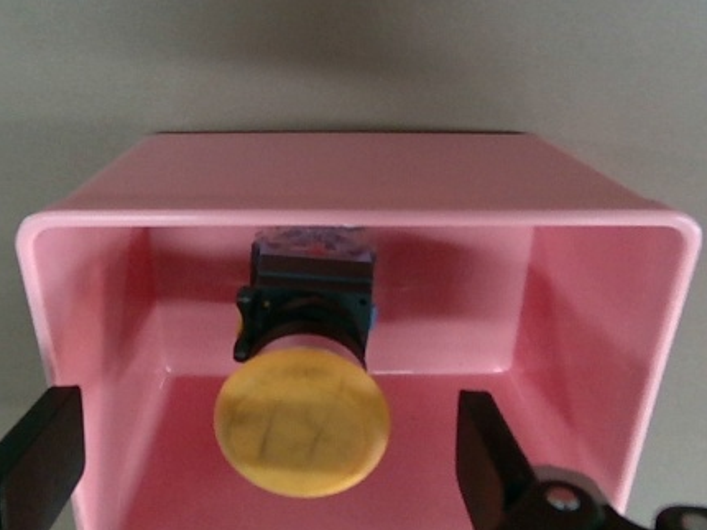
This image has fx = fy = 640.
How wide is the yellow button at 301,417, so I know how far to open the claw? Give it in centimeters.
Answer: 3.7 cm
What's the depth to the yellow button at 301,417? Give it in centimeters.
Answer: 13.2 cm
